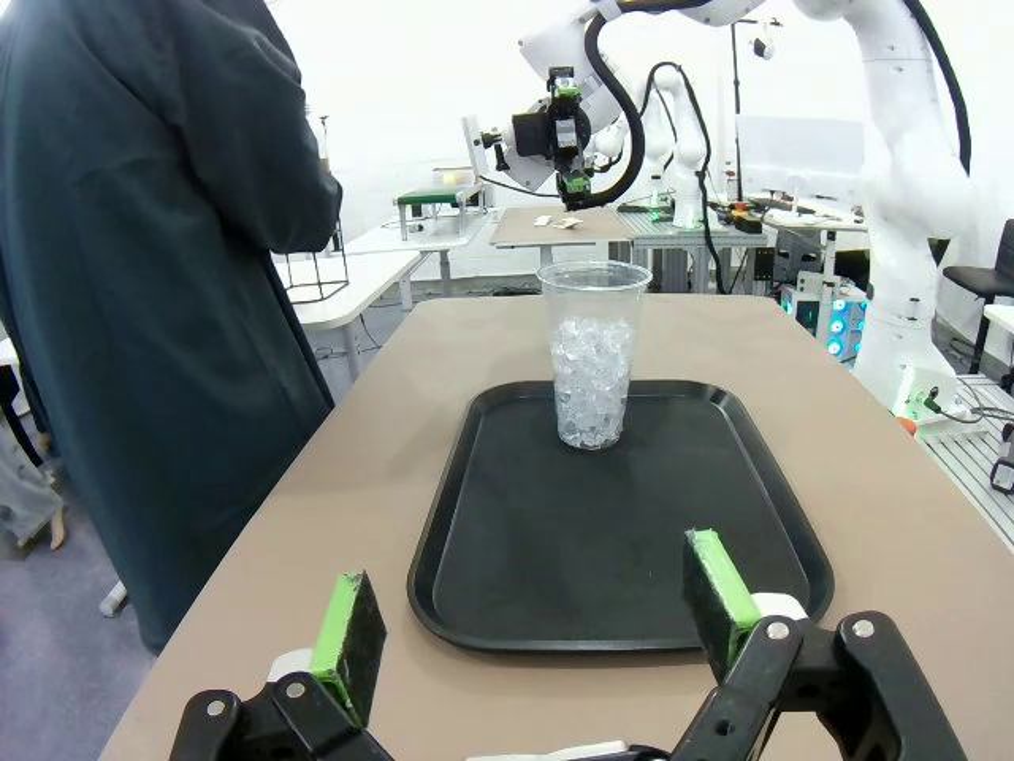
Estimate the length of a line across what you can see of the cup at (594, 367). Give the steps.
Actual size: about 16.0 cm
Opposite edges: (594, 262), (594, 449)
Size in pixels = 449 - 262 = 187 px
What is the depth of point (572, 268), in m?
0.480
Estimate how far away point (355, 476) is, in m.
0.476
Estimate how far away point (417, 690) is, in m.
0.278
